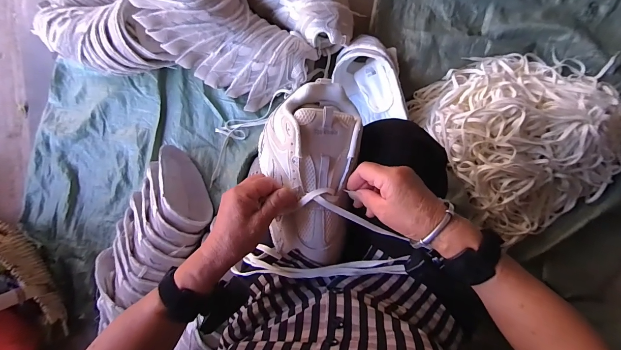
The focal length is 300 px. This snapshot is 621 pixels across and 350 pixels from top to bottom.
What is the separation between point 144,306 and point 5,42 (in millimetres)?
1161

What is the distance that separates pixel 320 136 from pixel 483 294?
249 millimetres

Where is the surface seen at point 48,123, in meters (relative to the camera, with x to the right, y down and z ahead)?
(-0.781, -0.154, 0.901)

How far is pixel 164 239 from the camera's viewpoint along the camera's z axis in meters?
0.720

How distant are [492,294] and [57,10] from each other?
1.088 meters

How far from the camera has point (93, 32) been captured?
0.746 metres

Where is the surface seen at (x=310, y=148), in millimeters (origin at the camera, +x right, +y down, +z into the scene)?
(0, -32, 366)

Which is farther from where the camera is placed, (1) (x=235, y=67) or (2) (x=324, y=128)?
(1) (x=235, y=67)

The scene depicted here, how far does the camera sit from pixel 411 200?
1.062 feet

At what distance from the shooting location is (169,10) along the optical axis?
0.648 meters

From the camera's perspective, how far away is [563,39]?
77.1cm

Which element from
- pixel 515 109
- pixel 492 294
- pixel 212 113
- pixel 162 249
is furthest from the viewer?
pixel 212 113

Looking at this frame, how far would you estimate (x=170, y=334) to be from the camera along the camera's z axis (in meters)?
0.335

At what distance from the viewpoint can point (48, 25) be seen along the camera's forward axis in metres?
0.767

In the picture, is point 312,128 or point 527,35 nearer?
point 312,128

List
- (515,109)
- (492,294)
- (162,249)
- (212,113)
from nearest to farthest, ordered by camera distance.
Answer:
(492,294) → (515,109) → (162,249) → (212,113)

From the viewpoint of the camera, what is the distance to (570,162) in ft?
2.207

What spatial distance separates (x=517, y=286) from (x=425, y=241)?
0.093 m

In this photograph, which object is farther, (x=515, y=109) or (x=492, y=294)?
(x=515, y=109)

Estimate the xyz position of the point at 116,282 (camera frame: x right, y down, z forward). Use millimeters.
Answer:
(-467, 259, 729)

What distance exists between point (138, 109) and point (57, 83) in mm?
278

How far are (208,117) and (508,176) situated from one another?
78.1cm

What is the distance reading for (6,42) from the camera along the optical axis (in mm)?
966
